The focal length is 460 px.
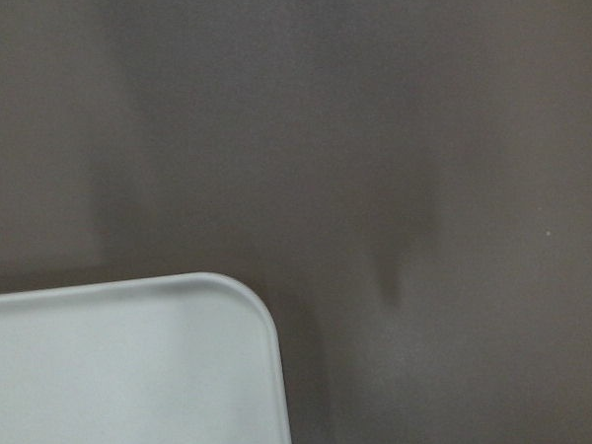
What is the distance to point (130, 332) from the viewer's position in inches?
8.92

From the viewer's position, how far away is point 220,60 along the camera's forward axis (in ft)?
0.694

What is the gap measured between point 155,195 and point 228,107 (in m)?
0.055

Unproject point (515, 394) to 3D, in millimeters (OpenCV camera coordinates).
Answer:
(109, 85, 225)

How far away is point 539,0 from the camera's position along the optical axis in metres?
0.205

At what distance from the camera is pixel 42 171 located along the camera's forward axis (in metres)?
0.220

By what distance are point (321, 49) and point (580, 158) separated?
132mm

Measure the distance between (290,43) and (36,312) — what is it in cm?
17.9

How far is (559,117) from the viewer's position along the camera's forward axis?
0.690ft

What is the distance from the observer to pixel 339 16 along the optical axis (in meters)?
0.208

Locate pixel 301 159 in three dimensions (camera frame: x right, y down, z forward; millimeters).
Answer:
(3, -30, 216)

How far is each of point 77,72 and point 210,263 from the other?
0.110 meters

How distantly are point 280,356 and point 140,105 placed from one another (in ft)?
0.456

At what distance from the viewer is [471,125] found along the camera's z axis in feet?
0.695

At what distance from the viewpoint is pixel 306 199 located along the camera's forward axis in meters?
0.218

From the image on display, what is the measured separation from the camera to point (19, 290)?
0.227 meters

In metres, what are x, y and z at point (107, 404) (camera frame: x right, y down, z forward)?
(-0.095, 0.091, 0.231)

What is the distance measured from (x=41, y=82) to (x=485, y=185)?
21.5 cm
